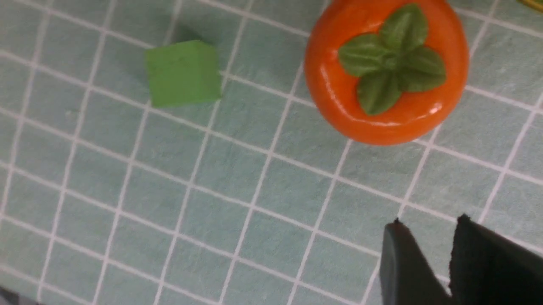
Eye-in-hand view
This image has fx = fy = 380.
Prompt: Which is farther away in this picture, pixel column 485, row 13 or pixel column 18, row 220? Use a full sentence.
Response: Seen from the camera, of pixel column 485, row 13 and pixel column 18, row 220 the further one is pixel column 18, row 220.

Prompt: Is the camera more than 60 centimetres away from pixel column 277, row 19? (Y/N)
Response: N.

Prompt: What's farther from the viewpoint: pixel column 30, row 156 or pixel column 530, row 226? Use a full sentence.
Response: Between pixel column 30, row 156 and pixel column 530, row 226, the object deeper in the scene is pixel column 30, row 156.

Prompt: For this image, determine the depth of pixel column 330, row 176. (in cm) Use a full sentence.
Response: Pixel column 330, row 176 sits 26.1 centimetres from the camera.

